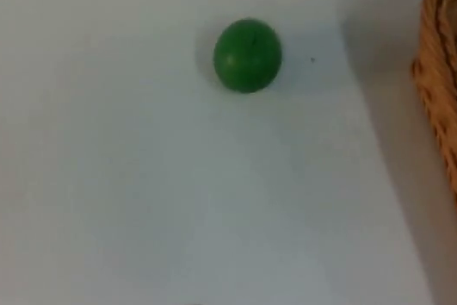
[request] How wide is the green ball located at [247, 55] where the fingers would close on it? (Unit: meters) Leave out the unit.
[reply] 0.043
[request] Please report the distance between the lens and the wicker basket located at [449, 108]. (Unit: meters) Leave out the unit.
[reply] 0.316
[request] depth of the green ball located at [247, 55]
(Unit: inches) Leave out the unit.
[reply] 12.7
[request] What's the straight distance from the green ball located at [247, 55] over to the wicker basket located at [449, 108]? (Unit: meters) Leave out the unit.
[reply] 0.124
